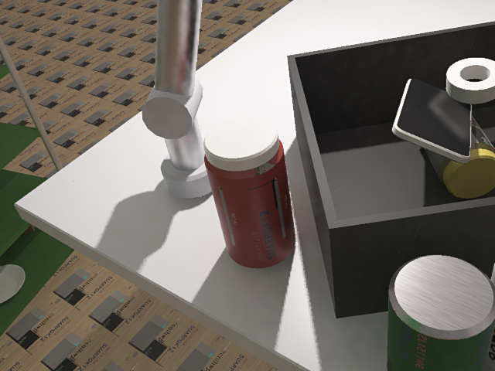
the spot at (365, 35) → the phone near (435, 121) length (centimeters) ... 42.8
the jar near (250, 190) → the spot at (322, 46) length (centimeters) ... 50.4
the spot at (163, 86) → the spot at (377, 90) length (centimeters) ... 27.6
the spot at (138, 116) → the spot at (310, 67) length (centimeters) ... 30.3
